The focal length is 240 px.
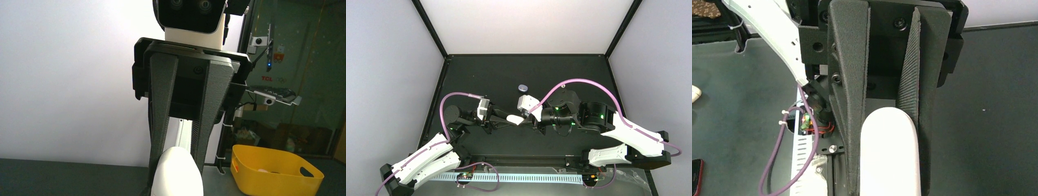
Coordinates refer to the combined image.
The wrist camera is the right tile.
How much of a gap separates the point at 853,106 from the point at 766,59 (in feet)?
2.11

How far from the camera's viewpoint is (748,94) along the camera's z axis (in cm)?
61.4

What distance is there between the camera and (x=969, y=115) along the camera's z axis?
1.780ft

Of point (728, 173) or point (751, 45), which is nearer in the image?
point (728, 173)

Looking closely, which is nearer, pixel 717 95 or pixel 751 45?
pixel 717 95

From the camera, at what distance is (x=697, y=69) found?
67.2cm

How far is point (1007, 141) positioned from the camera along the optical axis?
50.0 cm

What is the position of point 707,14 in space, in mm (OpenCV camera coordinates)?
(-495, -265, 795)

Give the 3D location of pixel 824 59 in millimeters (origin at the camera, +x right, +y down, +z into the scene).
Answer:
(-24, -24, 151)

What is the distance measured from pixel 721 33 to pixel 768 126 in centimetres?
39.2

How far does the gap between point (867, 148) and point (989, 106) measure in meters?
0.55

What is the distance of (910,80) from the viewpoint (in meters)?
0.12

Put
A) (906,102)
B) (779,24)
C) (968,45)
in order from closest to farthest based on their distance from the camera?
(906,102)
(779,24)
(968,45)

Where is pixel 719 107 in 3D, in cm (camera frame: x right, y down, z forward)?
(-34.1, 2.2, 59.5)

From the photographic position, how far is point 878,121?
9.8 cm

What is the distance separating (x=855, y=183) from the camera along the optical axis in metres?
0.10

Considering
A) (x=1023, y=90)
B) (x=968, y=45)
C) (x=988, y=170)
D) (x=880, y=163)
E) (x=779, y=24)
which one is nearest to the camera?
(x=880, y=163)

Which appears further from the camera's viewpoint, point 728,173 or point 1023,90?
point 1023,90

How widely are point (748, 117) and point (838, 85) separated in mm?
501

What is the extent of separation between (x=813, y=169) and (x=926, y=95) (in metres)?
0.43

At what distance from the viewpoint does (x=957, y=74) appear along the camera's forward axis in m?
0.61

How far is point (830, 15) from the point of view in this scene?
116 mm

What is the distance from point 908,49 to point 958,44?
0.04m
